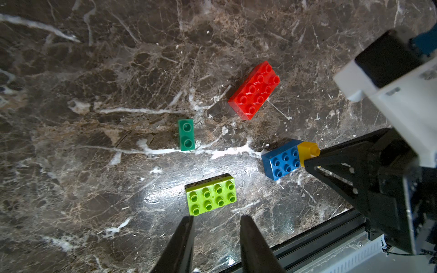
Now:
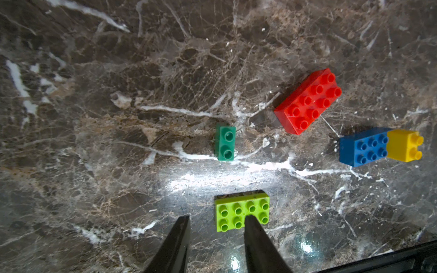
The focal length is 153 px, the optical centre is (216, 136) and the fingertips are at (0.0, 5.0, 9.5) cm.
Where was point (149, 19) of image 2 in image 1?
[98, 29]
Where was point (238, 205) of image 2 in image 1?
[206, 189]
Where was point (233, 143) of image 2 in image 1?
[191, 133]
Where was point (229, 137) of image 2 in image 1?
[188, 128]
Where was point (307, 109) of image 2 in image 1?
[253, 97]
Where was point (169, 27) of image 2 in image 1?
[119, 35]
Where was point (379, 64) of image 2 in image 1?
[310, 54]
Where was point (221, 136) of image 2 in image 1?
[180, 128]
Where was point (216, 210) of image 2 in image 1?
[187, 197]
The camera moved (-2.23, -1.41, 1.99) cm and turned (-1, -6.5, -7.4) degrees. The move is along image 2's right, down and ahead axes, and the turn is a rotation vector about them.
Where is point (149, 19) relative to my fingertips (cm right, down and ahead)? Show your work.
Same point in image 1: (98, 29)
Lens distortion: small
With the camera's turn undone = (98, 29) rotated by (1, 6.5, 7.4) degrees = (136, 20)
Shift in x = 136 - 149 = -13 px
Pixels from centre = 136 - 216 = -80 px
Depth = (focal length * move right - pixels from centre * move ahead) / shift = (153 * (-2.23) - (-80) * 1.99) / (-13) = (-341.19 - (-159.2)) / (-13) = -181.99 / (-13) = 14.0 cm
Right of the camera: about -6.2 cm
Down from the camera: about -10.1 cm
From the fingertips = (right, down, depth) - fingertips = (-6.2, -10.1, 14.0) - (0.0, 5.0, 9.5) = (-6.2, -15.1, 4.5) cm
Between the fingers? no
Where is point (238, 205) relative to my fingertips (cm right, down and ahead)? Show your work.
Same point in image 1: (206, 189)
Lens distortion: small
With the camera's turn undone = (206, 189) rotated by (1, 6.5, 7.4) degrees = (217, 185)
Shift in x = 217 - 238 = -21 px
Pixels from centre = 217 - 216 = 1 px
Depth = (focal length * move right - pixels from centre * move ahead) / shift = (153 * (-2.23) - 1 * 1.99) / (-21) = (-341.19 - 1.99) / (-21) = -343.18 / (-21) = 16.3 cm
Right of the camera: about 2.3 cm
Down from the camera: about 6.9 cm
From the fingertips = (right, down, depth) - fingertips = (2.3, 6.9, 16.3) - (0.0, 5.0, 9.5) = (2.3, 1.9, 6.8) cm
Between the fingers? no
